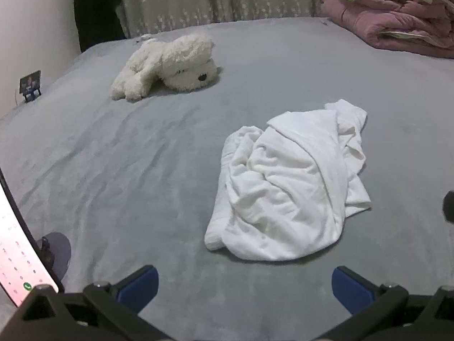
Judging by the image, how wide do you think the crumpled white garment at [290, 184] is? 15.0 cm
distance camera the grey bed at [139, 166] 34.5 cm
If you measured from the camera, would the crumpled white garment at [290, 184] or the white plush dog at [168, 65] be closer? The crumpled white garment
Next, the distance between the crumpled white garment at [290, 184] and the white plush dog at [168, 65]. 40.0 cm
